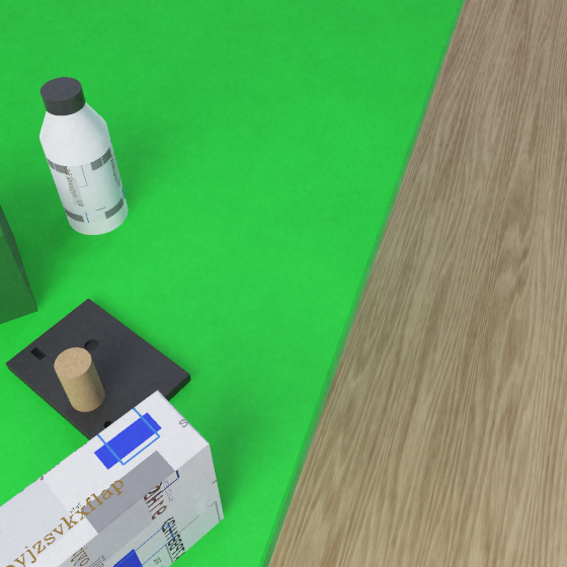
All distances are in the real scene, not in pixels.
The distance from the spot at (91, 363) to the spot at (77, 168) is 169 mm.
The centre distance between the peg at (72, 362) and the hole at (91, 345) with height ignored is 44 mm.
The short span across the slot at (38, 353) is 6 mm.
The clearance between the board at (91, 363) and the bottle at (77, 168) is 76 mm.
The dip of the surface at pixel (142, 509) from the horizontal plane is 90°.
